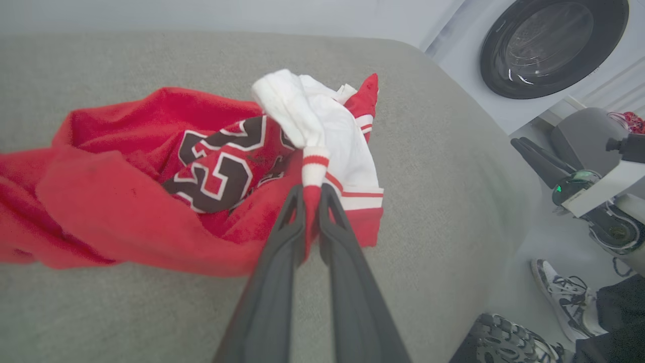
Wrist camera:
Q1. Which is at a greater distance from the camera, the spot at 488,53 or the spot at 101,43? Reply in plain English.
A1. Between the spot at 488,53 and the spot at 101,43, the one lying at greater depth is the spot at 488,53.

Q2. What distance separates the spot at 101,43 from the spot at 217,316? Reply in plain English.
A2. distance from the spot at 101,43 to the spot at 217,316 is roughly 315 millimeters

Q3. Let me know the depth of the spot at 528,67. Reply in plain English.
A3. The spot at 528,67 is at a depth of 969 millimeters.

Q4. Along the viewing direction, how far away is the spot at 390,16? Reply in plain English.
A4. The spot at 390,16 is at a depth of 740 millimeters.

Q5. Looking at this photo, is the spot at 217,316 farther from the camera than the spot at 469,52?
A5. No

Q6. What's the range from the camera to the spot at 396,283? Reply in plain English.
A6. In camera coordinates, the spot at 396,283 has a depth of 238 millimeters.

